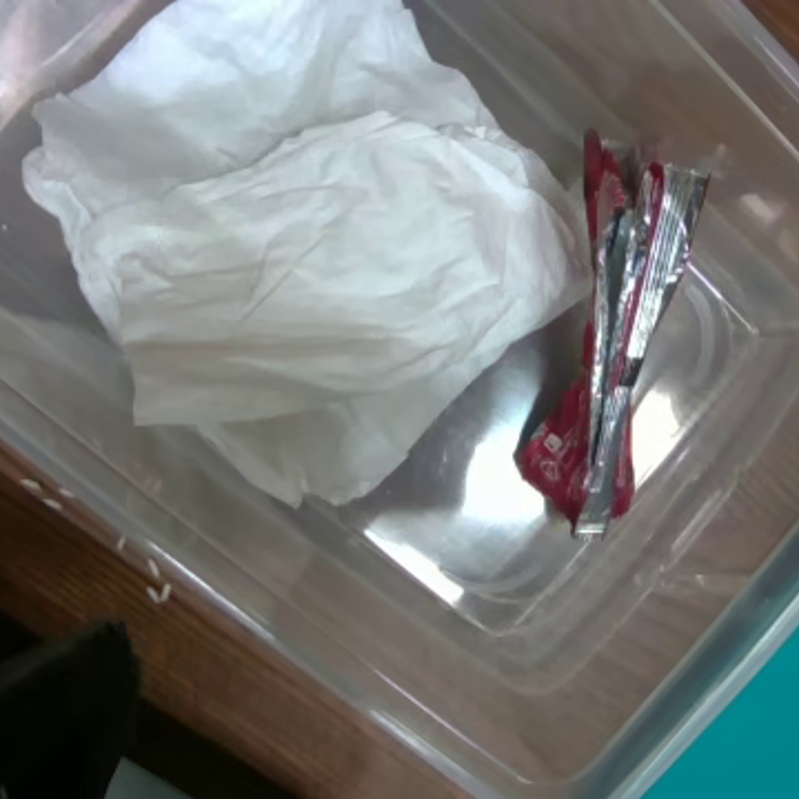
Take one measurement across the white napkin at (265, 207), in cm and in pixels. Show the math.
Physical span ≈ 15.5 cm
Opposite edges: (126, 49), (442, 409)
Span in the image = √((442 - 126)² + (409 - 49)²) = 479 px
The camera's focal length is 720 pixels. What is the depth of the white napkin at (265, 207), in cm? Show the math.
Depth = focal length × physical span / span in the image = 720 × 15.5 / 479 = 23.3 cm
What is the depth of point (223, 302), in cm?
21.7
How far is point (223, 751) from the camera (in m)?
0.27
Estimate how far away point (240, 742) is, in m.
0.27
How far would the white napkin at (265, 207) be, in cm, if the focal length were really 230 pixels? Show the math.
Depth = focal length × physical span / span in the image = 230 × 15.5 / 479 = 7.4 cm
